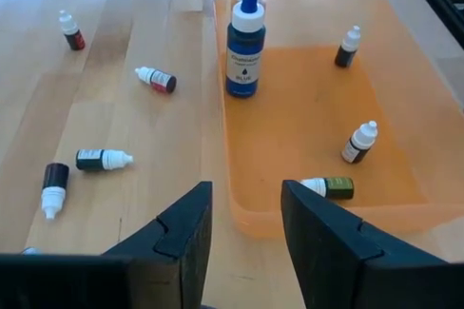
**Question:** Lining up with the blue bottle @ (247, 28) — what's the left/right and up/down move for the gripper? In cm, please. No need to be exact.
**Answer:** right by 2 cm, then up by 6 cm

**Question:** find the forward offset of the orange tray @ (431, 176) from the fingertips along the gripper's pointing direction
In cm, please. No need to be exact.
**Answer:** 15 cm

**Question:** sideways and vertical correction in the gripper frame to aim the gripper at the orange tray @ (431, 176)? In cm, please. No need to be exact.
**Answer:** right by 18 cm, then down by 7 cm

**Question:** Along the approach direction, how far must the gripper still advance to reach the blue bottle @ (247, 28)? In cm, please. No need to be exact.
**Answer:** 18 cm

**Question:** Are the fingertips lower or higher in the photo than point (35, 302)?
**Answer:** higher

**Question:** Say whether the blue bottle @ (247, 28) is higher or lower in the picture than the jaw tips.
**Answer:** higher

